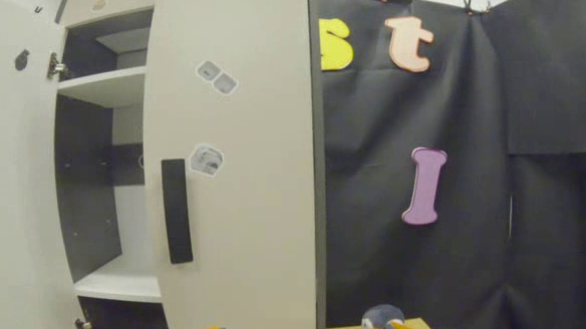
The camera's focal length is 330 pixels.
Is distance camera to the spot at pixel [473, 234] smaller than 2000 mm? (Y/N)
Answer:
Y.
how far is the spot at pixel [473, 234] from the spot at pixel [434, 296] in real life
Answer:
310 mm.
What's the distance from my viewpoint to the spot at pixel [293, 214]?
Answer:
480 mm.
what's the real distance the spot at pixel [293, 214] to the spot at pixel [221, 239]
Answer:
118 mm.
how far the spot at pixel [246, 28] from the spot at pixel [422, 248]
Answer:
993 mm.
